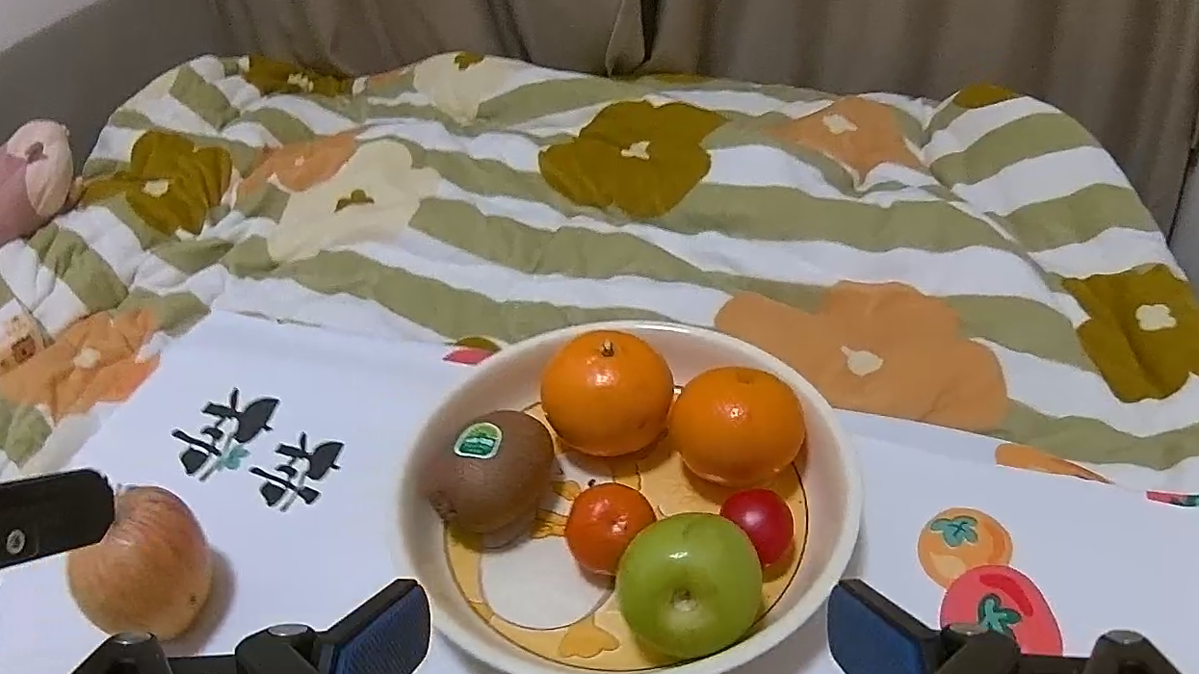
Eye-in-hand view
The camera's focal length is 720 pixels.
Is the list [the kiwi, the green apple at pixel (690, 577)] already sorted by image x from smallest to largest, with x growing rightward? Answer: yes
Tearing strips off a print of this image starting at its top, which of the green apple or the small orange fruit at pixel (738, 425) is torn away first? Answer: the small orange fruit
If the kiwi and the small orange fruit at pixel (738, 425) swapped places, on which side of the kiwi would the small orange fruit at pixel (738, 425) then be in the image, left or right? Answer: left
